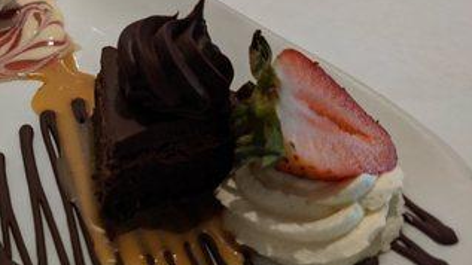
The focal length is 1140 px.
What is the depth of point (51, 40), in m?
0.401
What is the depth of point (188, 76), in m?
0.316
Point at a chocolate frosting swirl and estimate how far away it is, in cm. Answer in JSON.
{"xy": [173, 67], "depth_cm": 31.7}
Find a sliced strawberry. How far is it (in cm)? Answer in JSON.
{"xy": [307, 121], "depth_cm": 31.3}
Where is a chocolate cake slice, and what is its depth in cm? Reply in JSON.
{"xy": [163, 116], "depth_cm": 32.0}
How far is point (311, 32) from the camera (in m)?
0.438
